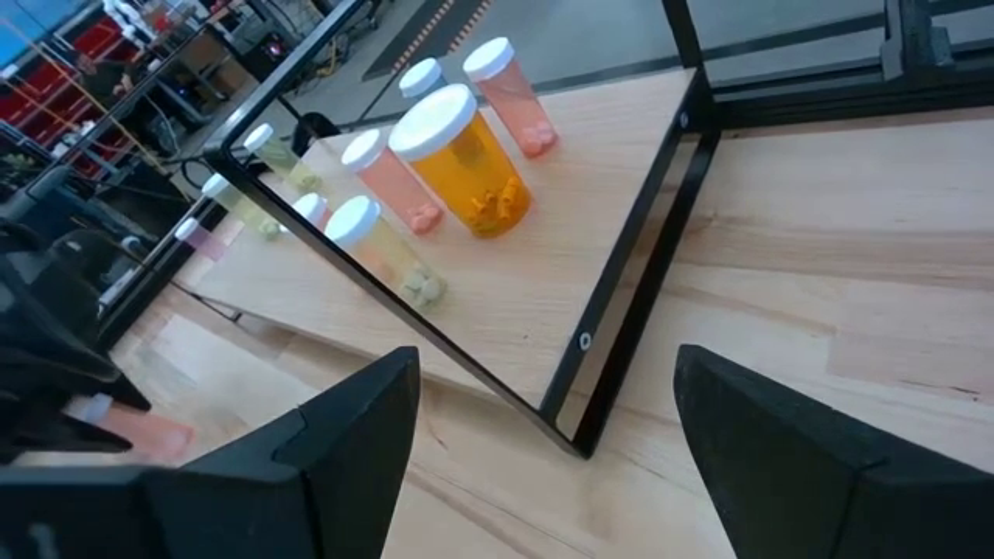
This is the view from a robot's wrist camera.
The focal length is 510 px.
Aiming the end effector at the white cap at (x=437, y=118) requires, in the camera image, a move up.
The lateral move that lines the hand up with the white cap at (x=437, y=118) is 0.035 m left.
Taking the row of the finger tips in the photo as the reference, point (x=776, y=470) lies below it.
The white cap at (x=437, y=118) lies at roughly 0.221 m from the camera.
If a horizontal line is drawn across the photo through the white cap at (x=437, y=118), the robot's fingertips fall below it.
